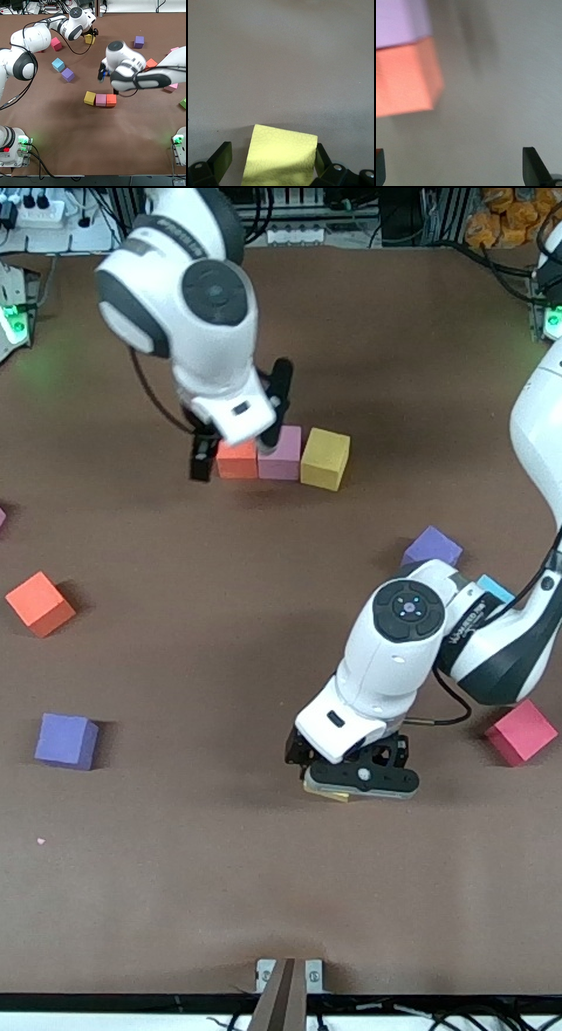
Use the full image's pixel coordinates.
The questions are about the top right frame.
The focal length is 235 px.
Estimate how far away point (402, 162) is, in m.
0.298
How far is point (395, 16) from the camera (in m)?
0.194
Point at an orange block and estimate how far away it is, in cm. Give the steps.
Location: (399, 78)
Opposite edges: (390, 47), (406, 112)
Span in the image = sqrt((406 - 390)^2 + (112 - 47)^2) = 67 px
Physical span: about 6.1 cm
Depth = focal length * physical span / span in the image = 235 * 6.1 / 67 = 21.4 cm
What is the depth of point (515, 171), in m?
0.288
